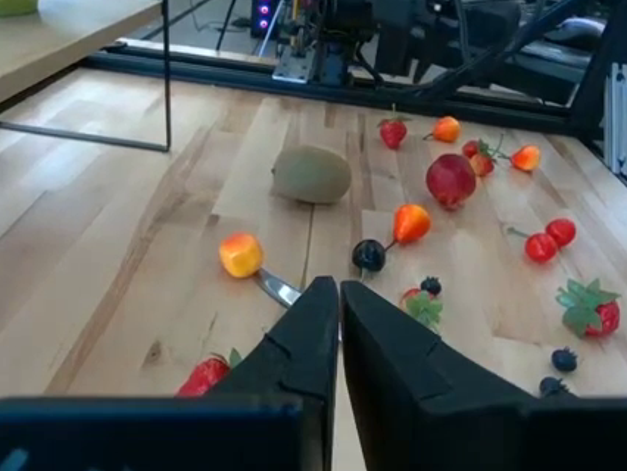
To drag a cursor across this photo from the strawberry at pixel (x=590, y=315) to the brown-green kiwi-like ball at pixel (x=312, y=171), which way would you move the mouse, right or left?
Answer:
Left.
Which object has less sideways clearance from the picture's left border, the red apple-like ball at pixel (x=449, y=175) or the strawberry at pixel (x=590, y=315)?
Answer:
The red apple-like ball.
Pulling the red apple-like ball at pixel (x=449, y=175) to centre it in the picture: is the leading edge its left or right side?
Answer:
Left.
